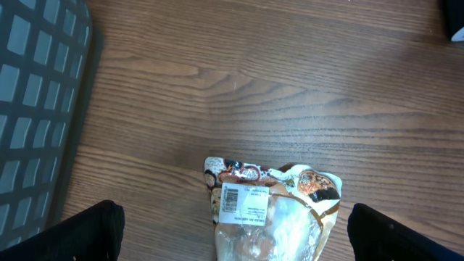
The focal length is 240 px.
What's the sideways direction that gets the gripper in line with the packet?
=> right
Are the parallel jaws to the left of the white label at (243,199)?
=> yes
